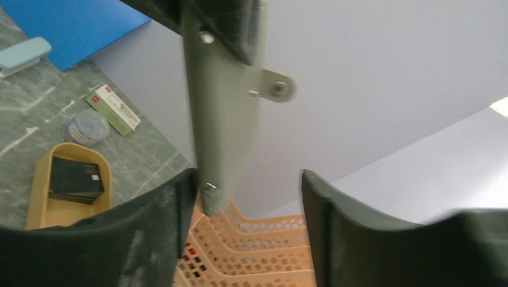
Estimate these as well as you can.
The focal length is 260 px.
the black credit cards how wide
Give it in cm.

7.9 cm

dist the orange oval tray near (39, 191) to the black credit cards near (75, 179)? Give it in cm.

5.6 cm

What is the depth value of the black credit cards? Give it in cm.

41.1 cm

